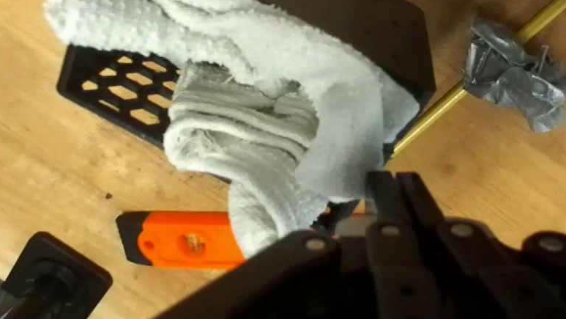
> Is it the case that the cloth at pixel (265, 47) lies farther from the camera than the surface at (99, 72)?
No.
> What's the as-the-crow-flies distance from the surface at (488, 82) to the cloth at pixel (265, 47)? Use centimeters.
16.8cm.
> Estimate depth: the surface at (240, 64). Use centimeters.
20.3cm.
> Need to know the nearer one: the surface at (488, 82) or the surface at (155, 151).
The surface at (488, 82).
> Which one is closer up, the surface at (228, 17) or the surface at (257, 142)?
The surface at (228, 17).
